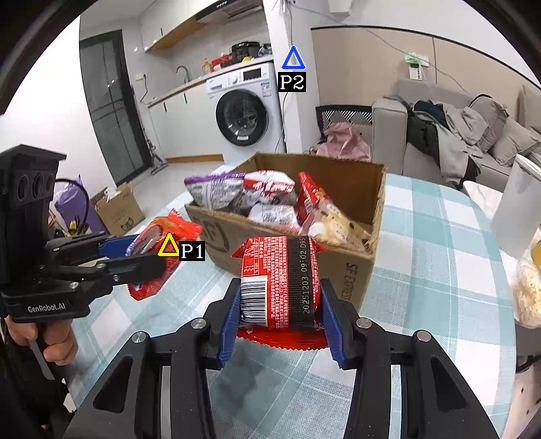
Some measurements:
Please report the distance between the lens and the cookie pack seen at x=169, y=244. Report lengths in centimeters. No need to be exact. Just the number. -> 14
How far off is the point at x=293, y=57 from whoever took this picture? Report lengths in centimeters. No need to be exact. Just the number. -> 102
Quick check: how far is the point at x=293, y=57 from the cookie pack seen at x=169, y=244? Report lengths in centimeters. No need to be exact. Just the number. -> 150
